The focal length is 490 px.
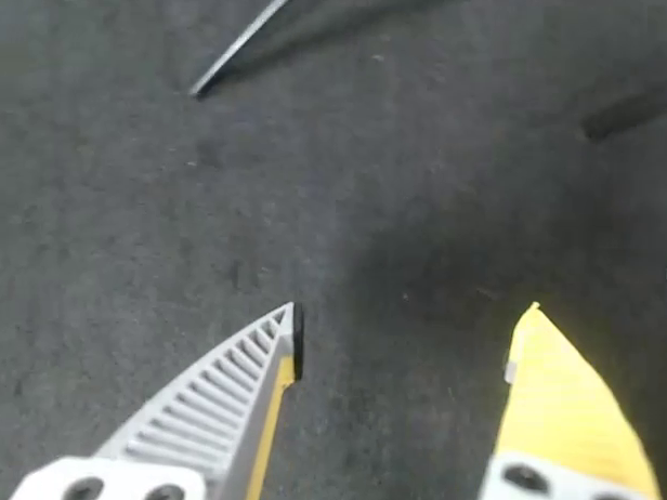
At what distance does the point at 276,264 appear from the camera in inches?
6.28

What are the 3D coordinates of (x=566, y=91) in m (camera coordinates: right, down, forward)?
(0.072, -0.049, 0.154)

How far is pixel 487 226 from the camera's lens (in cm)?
15.7

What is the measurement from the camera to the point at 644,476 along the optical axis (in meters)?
0.075

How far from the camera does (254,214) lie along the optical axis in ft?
0.522

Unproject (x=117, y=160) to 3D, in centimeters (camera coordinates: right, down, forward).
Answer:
(-7.1, -2.9, 16.0)

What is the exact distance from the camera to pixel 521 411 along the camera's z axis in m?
0.089

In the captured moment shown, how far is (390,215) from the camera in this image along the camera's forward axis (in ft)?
0.517

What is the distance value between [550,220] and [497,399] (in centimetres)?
5.9

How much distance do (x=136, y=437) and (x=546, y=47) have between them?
0.506ft

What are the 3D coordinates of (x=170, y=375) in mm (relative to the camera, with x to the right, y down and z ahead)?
(-54, 41, 162)

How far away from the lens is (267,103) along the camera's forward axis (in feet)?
0.516

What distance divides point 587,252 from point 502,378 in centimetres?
4.7

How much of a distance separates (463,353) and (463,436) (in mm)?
27

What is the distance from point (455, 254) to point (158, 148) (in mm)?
102

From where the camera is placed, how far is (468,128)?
15.6 centimetres

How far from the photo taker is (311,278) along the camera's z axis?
0.522 ft

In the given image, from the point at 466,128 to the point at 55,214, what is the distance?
0.136 metres
